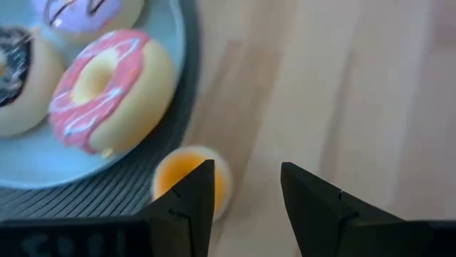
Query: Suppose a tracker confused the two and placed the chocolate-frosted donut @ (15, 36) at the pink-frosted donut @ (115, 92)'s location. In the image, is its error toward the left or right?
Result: right
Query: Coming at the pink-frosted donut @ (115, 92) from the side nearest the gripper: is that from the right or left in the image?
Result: right
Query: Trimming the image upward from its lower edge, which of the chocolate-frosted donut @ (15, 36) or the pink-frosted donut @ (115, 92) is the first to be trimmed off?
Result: the pink-frosted donut
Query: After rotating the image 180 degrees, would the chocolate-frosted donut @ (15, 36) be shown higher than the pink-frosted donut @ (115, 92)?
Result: no
